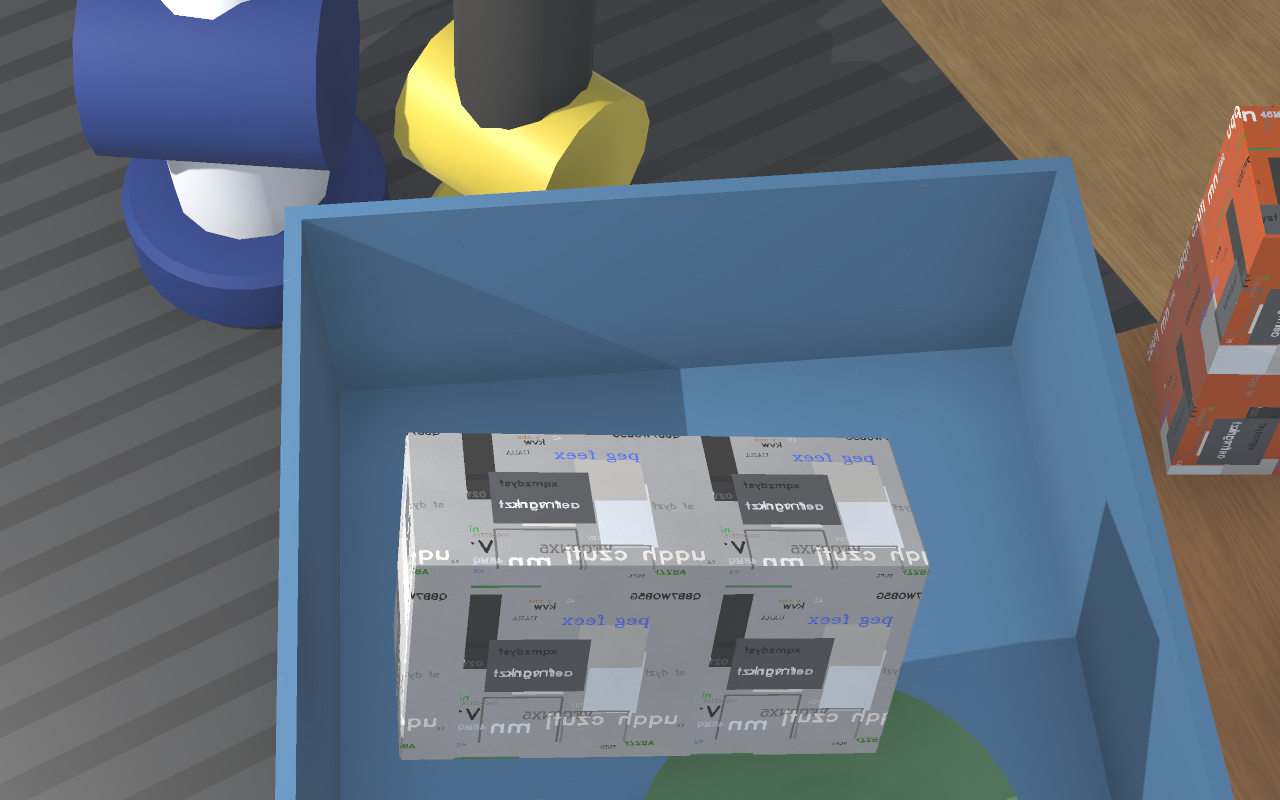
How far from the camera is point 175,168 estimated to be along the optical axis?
859mm

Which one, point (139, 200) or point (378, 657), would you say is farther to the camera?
point (139, 200)

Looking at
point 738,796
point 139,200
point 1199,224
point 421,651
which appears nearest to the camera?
point 421,651

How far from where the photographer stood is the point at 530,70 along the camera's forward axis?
775 millimetres

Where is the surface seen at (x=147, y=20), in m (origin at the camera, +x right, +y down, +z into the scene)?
(-0.189, -0.145, 0.793)

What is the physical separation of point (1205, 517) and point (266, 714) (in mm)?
384

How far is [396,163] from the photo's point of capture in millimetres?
948

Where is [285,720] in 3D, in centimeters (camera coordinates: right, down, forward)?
(-11.4, 10.3, 66.5)

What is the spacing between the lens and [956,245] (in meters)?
0.825

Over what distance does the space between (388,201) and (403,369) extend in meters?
0.104

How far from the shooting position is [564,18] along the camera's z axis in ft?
2.495

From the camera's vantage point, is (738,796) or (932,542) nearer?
(738,796)

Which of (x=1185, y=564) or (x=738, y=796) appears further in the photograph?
(x=1185, y=564)

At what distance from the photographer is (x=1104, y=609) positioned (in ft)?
2.510

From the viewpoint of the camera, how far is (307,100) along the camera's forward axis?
0.794 metres

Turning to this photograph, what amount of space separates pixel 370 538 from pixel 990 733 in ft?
0.843

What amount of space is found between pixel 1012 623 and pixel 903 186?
0.581 ft

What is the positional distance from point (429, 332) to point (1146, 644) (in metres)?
0.312

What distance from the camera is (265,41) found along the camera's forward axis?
0.790m

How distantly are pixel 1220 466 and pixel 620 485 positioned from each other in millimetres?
297

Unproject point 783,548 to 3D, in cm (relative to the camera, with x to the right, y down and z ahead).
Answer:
(4.6, 4.8, 66.5)

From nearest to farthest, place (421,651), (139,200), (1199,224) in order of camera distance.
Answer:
(421,651), (1199,224), (139,200)

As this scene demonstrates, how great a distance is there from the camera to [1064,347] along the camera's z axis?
797 millimetres
